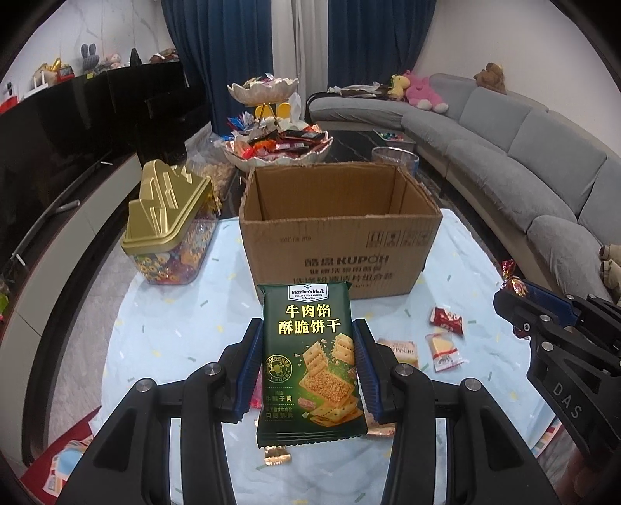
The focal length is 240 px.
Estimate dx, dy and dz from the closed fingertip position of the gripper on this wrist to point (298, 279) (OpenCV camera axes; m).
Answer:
(-0.011, -0.015, 0.171)

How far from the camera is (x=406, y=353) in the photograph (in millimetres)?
255

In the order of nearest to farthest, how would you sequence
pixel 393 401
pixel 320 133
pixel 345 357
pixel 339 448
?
1. pixel 393 401
2. pixel 345 357
3. pixel 339 448
4. pixel 320 133

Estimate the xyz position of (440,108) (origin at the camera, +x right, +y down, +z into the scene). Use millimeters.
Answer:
(1225, -1437, 1604)

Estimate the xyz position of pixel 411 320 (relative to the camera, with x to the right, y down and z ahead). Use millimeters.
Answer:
(151, 82, 317)

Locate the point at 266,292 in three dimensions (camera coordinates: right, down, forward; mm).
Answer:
(-22, 15, 123)

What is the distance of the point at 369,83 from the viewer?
6.612ft

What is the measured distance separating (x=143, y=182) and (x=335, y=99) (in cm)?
187.9

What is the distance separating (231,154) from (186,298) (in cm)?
33.9

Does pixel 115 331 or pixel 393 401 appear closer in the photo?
pixel 393 401

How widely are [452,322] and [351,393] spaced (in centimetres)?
26.9

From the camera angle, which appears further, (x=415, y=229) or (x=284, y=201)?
(x=284, y=201)

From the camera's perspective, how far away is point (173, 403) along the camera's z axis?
0.060 m

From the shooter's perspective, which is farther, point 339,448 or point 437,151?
point 437,151

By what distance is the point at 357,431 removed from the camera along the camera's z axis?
0.089 metres

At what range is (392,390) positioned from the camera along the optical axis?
68 mm

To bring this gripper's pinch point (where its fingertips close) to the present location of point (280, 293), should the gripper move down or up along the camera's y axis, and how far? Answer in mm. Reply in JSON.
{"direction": "up", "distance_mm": 20}

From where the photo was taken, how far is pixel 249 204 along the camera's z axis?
283mm

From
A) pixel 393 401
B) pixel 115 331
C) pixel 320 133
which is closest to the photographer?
pixel 393 401

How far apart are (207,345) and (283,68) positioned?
8.530ft

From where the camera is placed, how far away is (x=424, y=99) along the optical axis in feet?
5.331

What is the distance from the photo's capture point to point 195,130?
68.92 inches

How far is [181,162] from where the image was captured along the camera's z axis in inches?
74.43

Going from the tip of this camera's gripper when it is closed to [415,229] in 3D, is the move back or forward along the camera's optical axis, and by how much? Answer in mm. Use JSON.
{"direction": "forward", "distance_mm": 119}

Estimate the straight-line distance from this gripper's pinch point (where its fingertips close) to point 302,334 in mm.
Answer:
19

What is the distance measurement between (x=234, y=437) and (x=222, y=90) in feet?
9.054

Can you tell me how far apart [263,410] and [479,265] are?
0.462 meters
